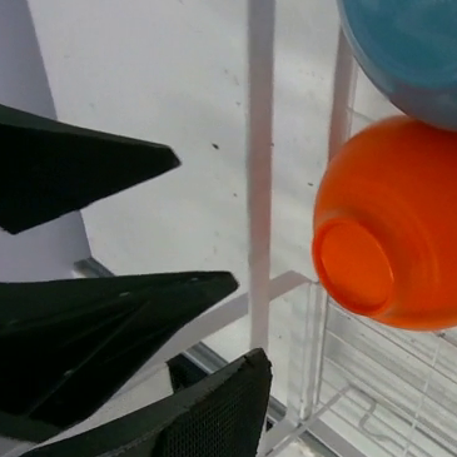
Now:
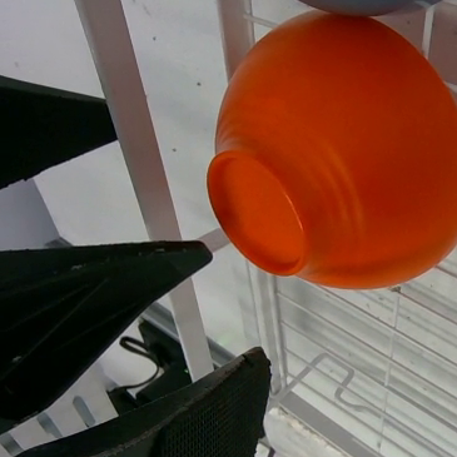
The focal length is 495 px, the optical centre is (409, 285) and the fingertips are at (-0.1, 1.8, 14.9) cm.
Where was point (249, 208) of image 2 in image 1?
[348, 262]
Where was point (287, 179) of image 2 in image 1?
[386, 243]
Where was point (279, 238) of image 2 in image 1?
[369, 286]
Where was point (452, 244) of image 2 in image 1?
out of view
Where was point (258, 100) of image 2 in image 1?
[366, 182]
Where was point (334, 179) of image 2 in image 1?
[420, 243]
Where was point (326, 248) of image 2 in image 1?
[406, 295]
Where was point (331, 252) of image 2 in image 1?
[409, 299]
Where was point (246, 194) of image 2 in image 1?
[346, 250]
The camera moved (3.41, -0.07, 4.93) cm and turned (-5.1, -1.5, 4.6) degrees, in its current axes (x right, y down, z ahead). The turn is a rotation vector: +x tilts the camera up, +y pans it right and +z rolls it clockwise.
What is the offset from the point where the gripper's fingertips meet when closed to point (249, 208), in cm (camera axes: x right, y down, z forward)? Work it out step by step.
Match in image 1: (348, 262)
Lens distortion: small
Corrected for the turn = (348, 262) rotated by (5.1, 1.5, -4.6) degrees = (357, 222)
Disparity in x = 357 - 249 = 108 px
Pixels from centre = 357 - 409 = -52 px
Depth = (focal length * move right - pixels from centre * move ahead) / disparity = (495 * 3.41 - (-52) * 4.93) / 108 = (1687.95 - (-256.36)) / 108 = 1944.31 / 108 = 18.0 cm
Right of the camera = (x - centre x) * depth / focal length = (249 - 409) * 18.0 / 495 = -5.8 cm
Down from the camera = (y - centre y) * depth / focal length = (208 - 285) * 18.0 / 495 = -2.8 cm
Offset = (right, down, depth) - fingertips = (-5.8, -2.8, 18.0) - (-0.1, 1.8, 14.9) = (-5.7, -4.6, 3.1) cm
Between the fingers? no
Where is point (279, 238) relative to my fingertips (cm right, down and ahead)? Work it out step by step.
Match in image 1: (369, 286)
Lens distortion: small
Corrected for the turn = (369, 286) rotated by (5.1, 1.5, -4.6) degrees = (380, 245)
Disparity in x = 380 - 279 = 101 px
Pixels from centre = 380 - 409 = -29 px
Depth = (focal length * move right - pixels from centre * move ahead) / disparity = (495 * 3.41 - (-29) * 4.93) / 101 = (1687.95 - (-142.97)) / 101 = 1830.92 / 101 = 18.1 cm
Right of the camera = (x - centre x) * depth / focal length = (279 - 409) * 18.1 / 495 = -4.8 cm
Down from the camera = (y - centre y) * depth / focal length = (238 - 285) * 18.1 / 495 = -1.7 cm
Offset = (right, down, depth) - fingertips = (-4.8, -1.7, 18.1) - (-0.1, 1.8, 14.9) = (-4.7, -3.5, 3.2) cm
Between the fingers? no
